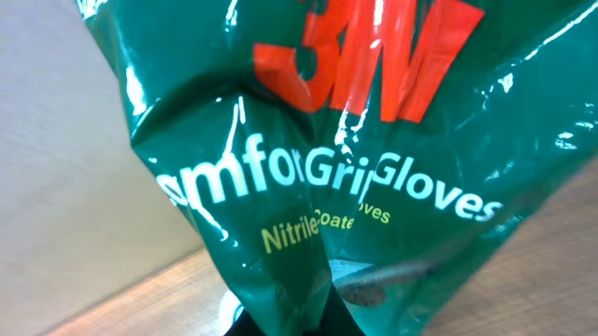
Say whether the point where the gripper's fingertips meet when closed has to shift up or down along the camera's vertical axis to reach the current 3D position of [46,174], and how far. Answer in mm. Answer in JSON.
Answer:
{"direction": "up", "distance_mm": 30}

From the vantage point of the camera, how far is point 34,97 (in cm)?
14.5

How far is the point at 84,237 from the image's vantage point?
252mm

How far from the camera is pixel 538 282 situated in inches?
7.59

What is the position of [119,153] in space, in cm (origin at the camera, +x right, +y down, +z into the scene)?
(-11.2, -0.8, 19.0)

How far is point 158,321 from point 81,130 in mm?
243

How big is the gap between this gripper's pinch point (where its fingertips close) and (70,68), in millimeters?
140

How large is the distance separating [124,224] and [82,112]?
0.413 feet

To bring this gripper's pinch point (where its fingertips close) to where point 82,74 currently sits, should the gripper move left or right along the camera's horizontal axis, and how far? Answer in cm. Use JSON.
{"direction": "left", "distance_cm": 10.2}

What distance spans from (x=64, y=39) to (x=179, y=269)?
27.0cm

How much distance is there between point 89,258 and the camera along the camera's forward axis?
0.282 meters

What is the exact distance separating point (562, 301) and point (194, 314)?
29.9 cm

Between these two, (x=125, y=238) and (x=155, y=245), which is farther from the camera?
(x=155, y=245)

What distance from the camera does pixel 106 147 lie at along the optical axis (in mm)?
183

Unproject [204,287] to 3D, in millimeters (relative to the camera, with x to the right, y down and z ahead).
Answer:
(-95, 125, 312)

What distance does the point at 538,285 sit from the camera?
0.192m

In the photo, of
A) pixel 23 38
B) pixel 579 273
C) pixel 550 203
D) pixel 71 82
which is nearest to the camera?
pixel 23 38

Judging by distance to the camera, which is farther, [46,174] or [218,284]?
[218,284]

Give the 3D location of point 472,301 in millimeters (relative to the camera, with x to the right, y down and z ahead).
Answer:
(120, 91, 205)

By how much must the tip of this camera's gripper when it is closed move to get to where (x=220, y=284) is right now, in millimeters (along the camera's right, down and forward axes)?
(-77, 84, 210)

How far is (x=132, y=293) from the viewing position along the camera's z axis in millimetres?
357

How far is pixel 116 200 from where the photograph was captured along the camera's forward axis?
22.5 centimetres

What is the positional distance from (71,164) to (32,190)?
0.118ft

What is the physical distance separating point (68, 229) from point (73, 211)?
0.028 metres

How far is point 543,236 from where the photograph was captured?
0.201 meters

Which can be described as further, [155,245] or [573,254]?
[155,245]

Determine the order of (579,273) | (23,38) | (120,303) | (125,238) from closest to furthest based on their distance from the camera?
(23,38)
(579,273)
(125,238)
(120,303)
